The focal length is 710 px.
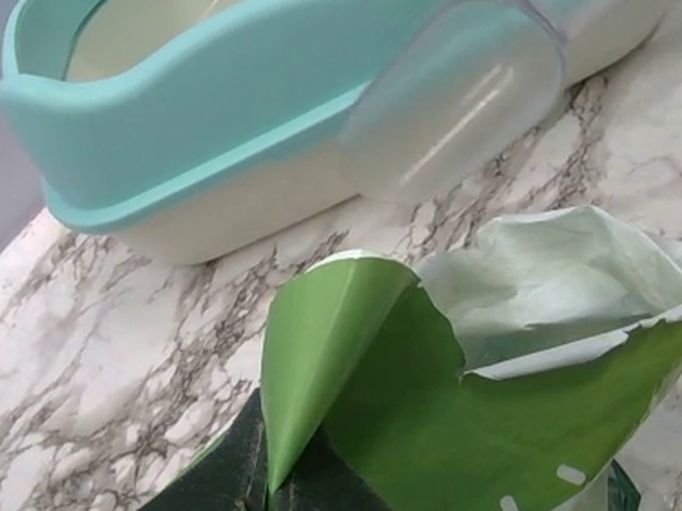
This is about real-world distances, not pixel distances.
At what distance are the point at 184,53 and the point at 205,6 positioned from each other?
1.000 ft

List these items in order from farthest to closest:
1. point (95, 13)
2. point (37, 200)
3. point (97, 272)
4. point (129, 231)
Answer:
point (37, 200), point (95, 13), point (97, 272), point (129, 231)

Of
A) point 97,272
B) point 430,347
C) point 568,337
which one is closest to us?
point 430,347

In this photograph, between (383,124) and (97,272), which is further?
(97,272)

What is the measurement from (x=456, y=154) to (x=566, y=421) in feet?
0.534

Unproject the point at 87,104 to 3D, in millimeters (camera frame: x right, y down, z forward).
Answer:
(-147, -88, 415)

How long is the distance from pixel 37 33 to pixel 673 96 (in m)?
0.456

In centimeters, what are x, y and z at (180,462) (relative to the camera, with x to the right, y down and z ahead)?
(-10.3, 13.3, 44.3)

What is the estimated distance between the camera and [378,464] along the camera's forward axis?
141 mm

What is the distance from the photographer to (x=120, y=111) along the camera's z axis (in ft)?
1.370

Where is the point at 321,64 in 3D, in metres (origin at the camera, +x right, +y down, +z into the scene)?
(-0.011, -0.108, 0.413)

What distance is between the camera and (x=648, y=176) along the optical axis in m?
0.417

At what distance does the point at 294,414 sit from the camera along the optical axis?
0.102 metres

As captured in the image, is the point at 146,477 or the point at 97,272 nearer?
the point at 146,477

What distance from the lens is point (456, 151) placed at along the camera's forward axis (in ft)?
0.995

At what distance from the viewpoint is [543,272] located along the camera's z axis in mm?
221

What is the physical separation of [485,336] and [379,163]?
123 millimetres

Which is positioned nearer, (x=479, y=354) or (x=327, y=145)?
(x=479, y=354)

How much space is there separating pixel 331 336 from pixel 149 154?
1.176 ft

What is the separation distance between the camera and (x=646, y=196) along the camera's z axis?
0.411 m

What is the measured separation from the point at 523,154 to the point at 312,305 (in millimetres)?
381

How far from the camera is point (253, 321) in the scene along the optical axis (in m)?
0.485

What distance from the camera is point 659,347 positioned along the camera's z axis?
0.171 meters
